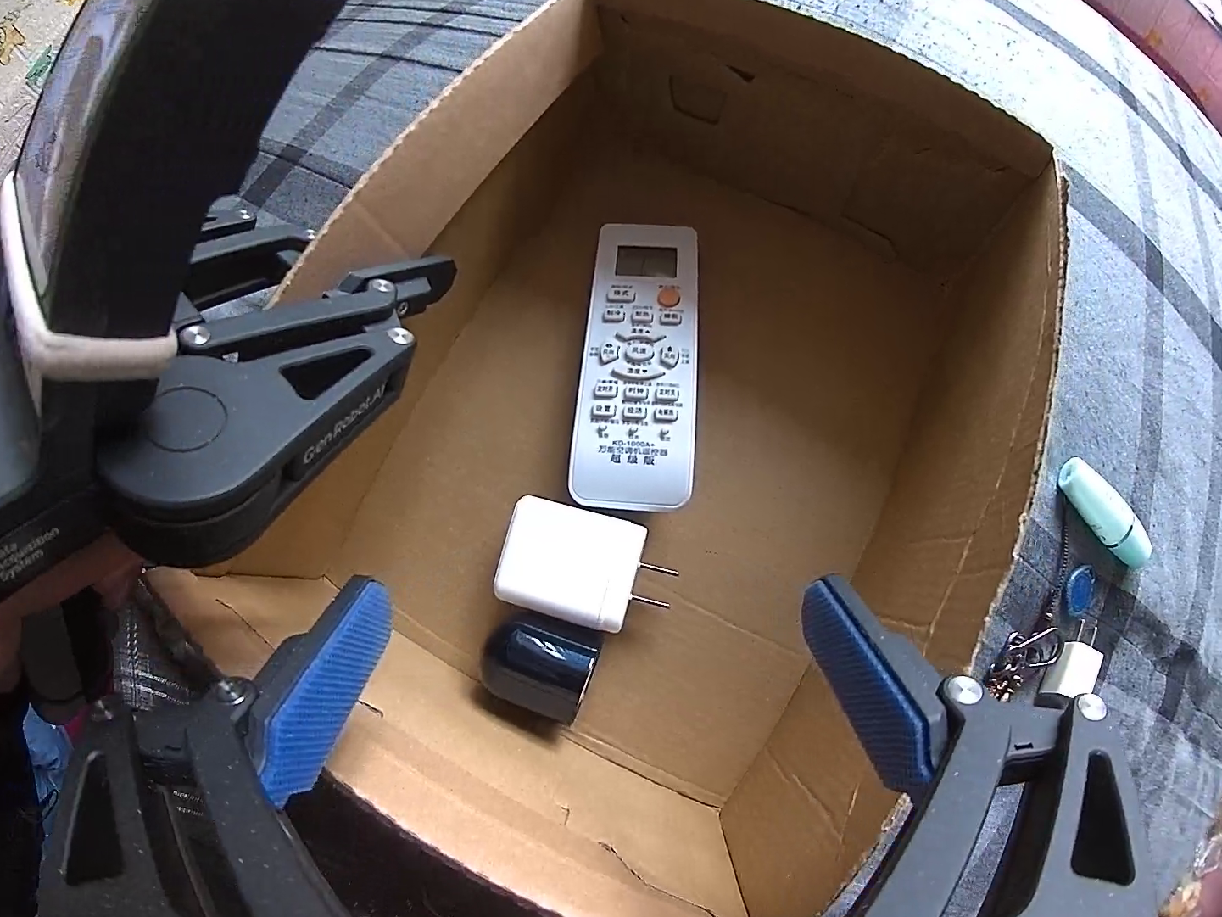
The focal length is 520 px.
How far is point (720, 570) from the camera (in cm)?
20.6
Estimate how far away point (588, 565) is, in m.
0.184
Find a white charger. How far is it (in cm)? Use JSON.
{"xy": [569, 564], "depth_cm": 18.4}
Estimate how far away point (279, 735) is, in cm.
6.0
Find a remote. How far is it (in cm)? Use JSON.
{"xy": [640, 369], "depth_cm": 20.5}
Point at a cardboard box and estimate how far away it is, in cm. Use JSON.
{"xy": [875, 220], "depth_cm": 22.0}
